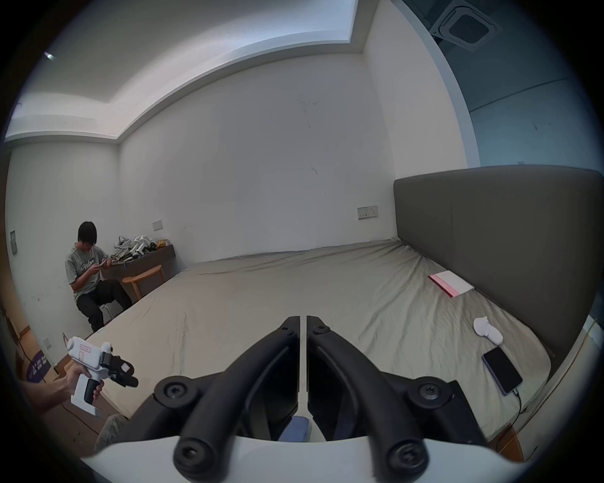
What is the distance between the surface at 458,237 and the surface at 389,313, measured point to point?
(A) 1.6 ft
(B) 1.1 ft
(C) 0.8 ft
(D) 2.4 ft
A
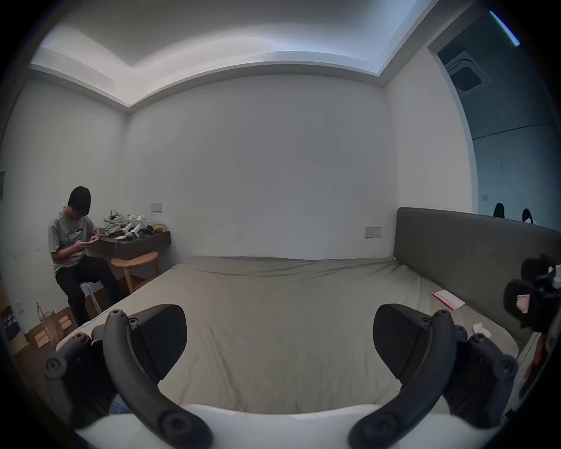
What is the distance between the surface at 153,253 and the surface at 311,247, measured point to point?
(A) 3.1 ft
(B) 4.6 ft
B
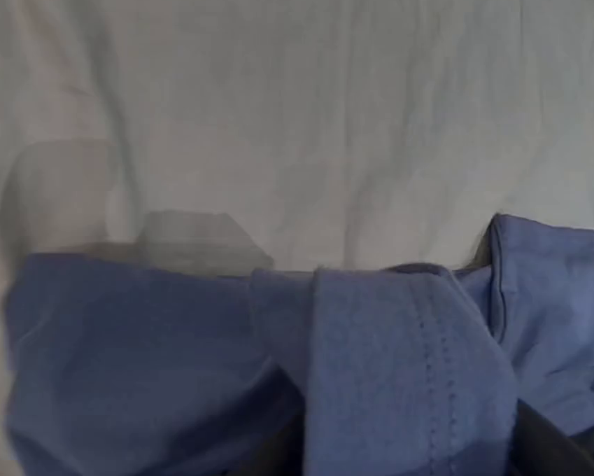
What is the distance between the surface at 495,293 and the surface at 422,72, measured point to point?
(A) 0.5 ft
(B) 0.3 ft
A
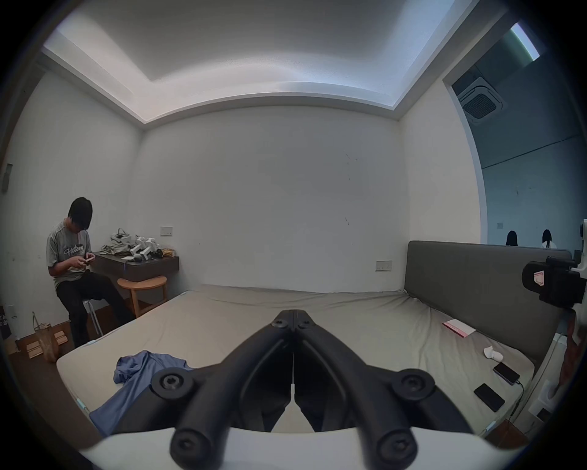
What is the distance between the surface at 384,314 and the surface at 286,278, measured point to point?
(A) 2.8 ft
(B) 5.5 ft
A
